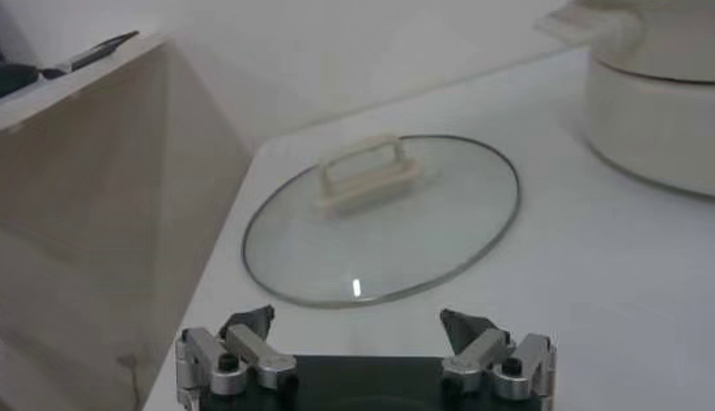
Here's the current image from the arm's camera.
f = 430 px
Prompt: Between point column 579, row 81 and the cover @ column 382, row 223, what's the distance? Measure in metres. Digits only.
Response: 0.334

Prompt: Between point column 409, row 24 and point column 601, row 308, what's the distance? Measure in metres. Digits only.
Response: 0.490

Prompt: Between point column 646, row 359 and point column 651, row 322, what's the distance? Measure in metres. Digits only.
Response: 0.027

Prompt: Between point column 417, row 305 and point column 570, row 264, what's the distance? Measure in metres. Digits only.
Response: 0.111

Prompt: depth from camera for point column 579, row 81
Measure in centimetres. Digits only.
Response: 54.3

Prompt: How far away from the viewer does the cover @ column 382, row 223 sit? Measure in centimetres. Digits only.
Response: 40.8

